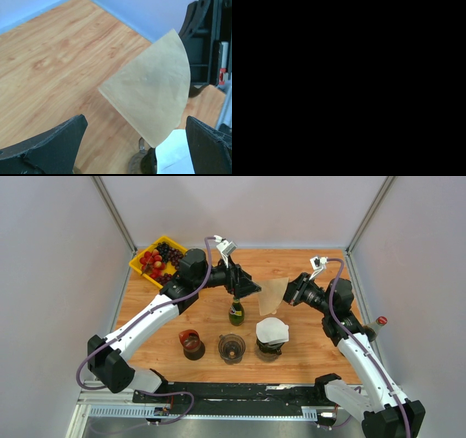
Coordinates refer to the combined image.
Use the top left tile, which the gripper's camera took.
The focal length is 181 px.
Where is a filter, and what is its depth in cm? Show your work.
Position in the image: (151, 92)
Endpoints: (125, 118), (189, 65)
Size in pixels = √((189 - 125)² + (118 - 65)²) = 83 px
Actual size ≈ 10.3 cm
Distance = focal length × actual size / size in pixels = 181 × 10.3 / 83 = 22.5 cm
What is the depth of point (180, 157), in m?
0.295
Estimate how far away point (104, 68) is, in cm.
58.4
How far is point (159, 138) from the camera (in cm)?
24.0
